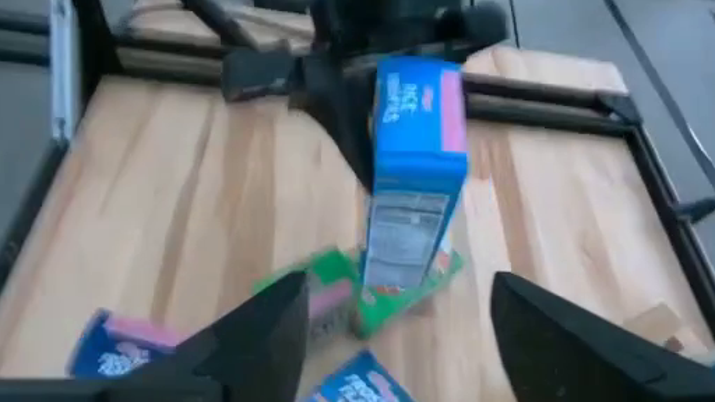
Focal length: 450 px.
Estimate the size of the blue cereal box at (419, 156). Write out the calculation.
True size ≈ 13.4 cm
Edge pixels: (409, 288), (427, 59)
Size in the image = √((427 - 409)² + (288 - 59)²) = 230 px
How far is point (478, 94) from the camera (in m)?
0.648
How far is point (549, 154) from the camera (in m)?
0.616
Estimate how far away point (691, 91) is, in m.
2.258
